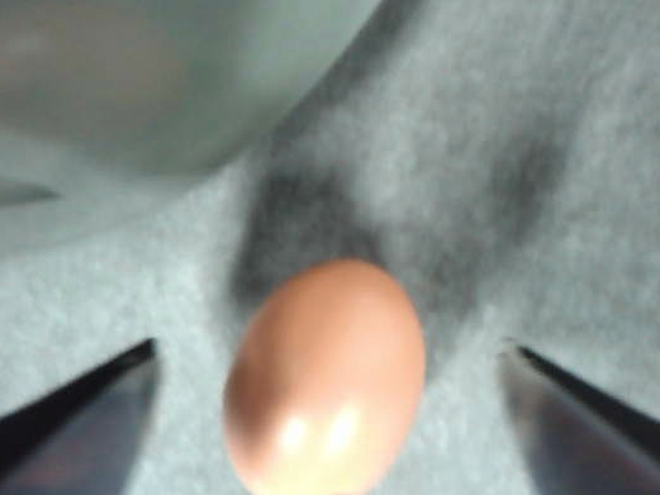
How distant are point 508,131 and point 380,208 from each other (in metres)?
0.04

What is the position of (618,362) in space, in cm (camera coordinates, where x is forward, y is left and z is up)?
(14.4, -7.2, -2.9)

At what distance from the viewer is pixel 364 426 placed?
0.12 meters

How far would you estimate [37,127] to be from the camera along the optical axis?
0.05m

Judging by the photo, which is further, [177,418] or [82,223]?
[177,418]

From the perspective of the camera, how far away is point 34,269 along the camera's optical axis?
16.1cm

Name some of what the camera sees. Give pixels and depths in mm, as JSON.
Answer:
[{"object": "sage-green pot", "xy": [143, 52], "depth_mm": 52}, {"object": "brown-orange egg", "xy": [326, 384], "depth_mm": 116}]

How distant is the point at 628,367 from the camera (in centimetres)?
14.4

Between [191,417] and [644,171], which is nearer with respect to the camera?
[644,171]

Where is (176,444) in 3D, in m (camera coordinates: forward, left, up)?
(0.166, 0.044, -0.057)

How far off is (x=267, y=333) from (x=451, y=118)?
0.223 feet

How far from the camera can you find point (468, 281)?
14.6 centimetres

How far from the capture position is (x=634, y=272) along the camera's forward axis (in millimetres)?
140

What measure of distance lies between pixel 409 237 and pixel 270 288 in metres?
0.04

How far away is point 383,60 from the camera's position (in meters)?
0.14

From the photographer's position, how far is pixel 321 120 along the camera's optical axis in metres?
0.14

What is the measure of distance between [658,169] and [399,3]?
0.07 m

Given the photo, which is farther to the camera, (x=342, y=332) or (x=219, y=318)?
(x=219, y=318)
